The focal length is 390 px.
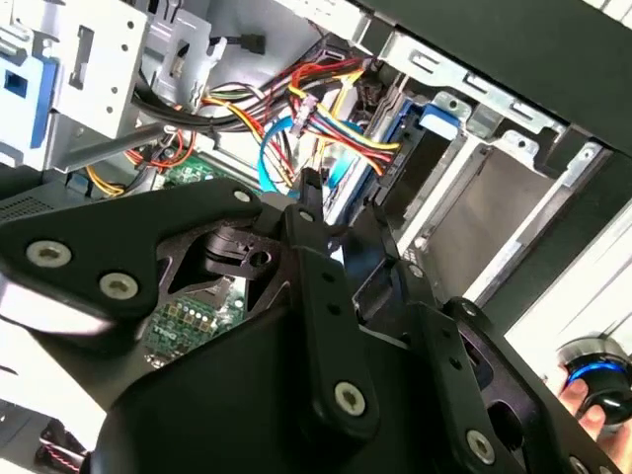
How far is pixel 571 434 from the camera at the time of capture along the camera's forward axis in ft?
0.281

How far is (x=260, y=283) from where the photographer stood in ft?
0.373

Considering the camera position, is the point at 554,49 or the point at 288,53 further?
the point at 288,53

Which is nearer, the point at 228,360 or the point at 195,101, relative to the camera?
the point at 228,360

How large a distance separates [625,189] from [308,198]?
0.134m

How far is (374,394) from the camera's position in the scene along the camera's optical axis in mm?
68

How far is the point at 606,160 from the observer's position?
6.26 inches

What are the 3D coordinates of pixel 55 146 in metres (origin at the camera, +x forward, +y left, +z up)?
(0.208, 0.139, 0.048)

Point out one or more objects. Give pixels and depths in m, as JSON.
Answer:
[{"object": "blue rail", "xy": [441, 116], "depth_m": 0.172}]

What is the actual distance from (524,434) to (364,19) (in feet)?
0.490

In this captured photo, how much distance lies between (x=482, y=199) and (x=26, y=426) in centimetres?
41.7

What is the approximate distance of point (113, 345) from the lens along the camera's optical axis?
6.7cm

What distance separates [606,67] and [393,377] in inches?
5.74

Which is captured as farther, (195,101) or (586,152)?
(195,101)

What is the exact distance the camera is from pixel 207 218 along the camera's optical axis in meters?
0.094

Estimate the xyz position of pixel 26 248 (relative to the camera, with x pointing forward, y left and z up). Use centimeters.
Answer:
(6.4, 4.8, -0.2)

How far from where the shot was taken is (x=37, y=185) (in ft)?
1.236

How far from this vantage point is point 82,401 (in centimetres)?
6.2
